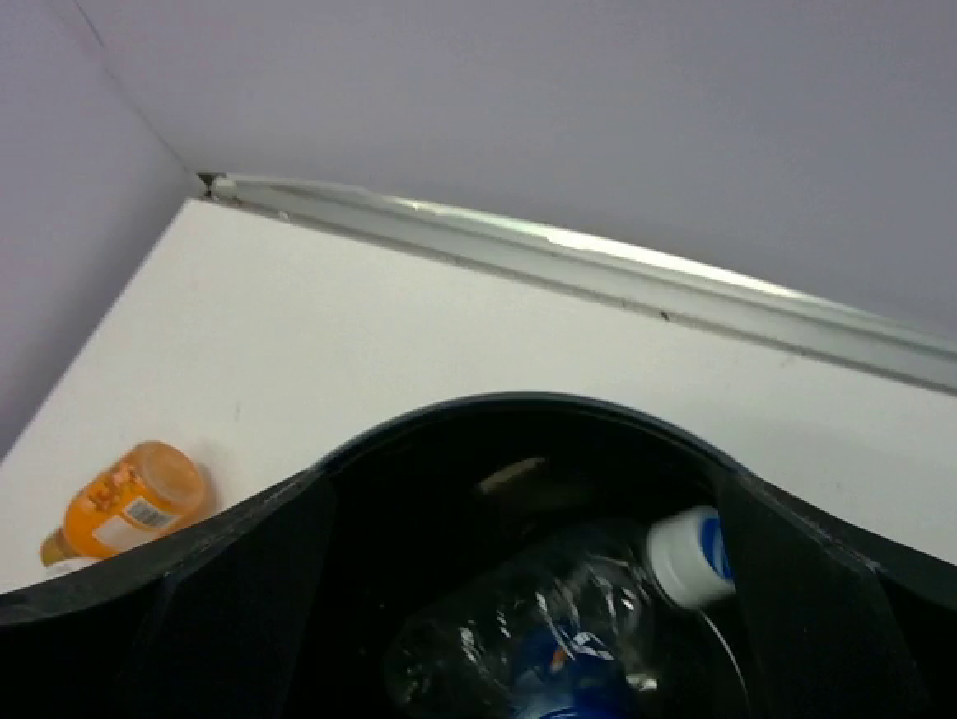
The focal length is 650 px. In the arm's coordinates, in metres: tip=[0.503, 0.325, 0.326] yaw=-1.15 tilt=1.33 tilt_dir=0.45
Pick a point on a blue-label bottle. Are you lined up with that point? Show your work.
Blue-label bottle: at (560, 660)
Spot straight below the gripper: (579, 599)
Offset right in the image ≈ -0.011 m
Offset up in the image ≈ -0.024 m
Image right, in the arm's axes = (cos(yaw), sin(yaw)) = (cos(-1.15), sin(-1.15)) = (0.408, -0.913)
Image up, in the arm's axes = (-sin(yaw), cos(yaw)) = (0.913, 0.408)
Move = offset right × image right + offset up × image up = -0.011 × (0.408, -0.913) + (-0.024) × (0.913, 0.408) = (-0.026, 0.000) m
Target = tip + move = (0.503, 0.325) + (-0.026, 0.000) = (0.477, 0.325) m
Distance to move = √((-0.026)² + 0.000²) = 0.026 m
Lined up (within 0.02 m)? 0.026 ≥ 0.02, so no
